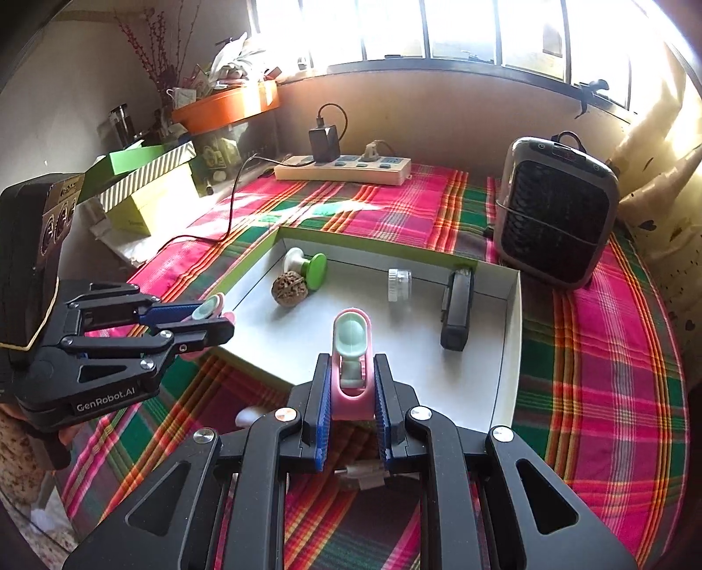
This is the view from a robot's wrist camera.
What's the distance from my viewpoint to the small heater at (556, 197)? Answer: Maybe 16.6 cm.
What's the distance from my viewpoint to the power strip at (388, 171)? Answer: Maybe 38.8 cm.
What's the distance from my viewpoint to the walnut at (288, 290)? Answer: Maybe 22.2 cm.
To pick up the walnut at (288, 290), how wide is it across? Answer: My estimate is 3.1 cm.
